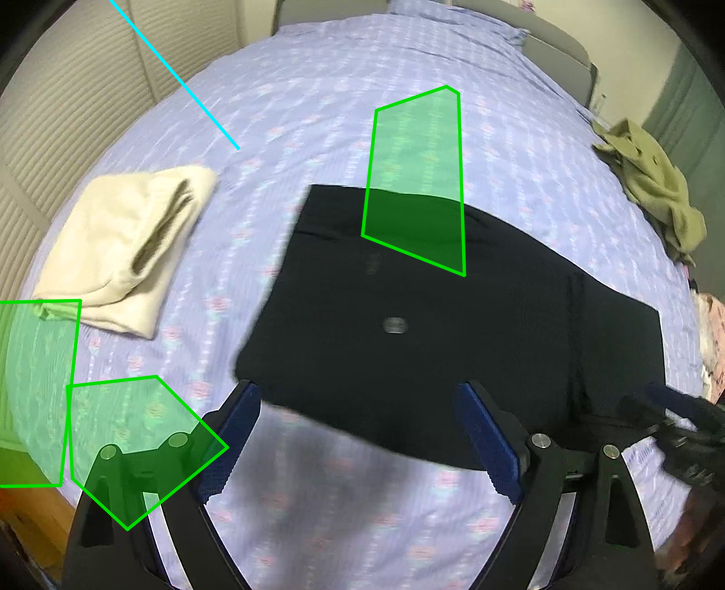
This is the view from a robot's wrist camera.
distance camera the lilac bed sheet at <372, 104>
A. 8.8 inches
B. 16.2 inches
B.
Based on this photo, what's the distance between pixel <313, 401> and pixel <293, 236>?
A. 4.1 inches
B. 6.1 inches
B.
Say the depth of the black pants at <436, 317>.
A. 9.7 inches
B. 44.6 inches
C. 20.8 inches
A.
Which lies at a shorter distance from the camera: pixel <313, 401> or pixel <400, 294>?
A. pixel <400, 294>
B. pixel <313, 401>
B.
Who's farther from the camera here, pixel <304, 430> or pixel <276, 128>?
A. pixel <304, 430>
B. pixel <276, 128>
B.
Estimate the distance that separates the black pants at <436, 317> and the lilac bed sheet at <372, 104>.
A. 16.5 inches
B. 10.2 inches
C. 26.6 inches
A.
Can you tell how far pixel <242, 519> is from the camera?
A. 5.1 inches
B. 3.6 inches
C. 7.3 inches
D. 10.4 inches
C.
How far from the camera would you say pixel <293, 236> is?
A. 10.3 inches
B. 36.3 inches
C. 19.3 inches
A.
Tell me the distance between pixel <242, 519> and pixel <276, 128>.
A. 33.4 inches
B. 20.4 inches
B.
